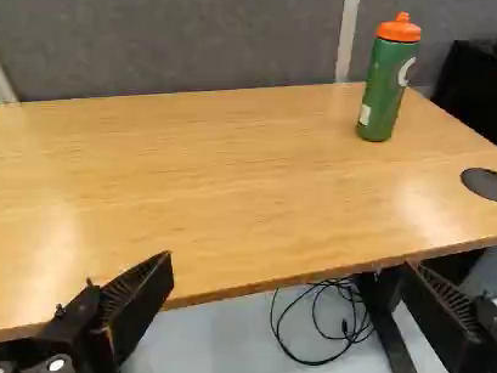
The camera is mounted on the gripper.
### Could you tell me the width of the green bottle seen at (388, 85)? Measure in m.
Something like 0.072 m.

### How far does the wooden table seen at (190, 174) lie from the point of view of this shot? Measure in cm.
About 49.1 cm.

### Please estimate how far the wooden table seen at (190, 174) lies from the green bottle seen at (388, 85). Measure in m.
Close to 0.380 m.

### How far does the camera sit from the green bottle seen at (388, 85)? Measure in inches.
Its depth is about 20.1 in.

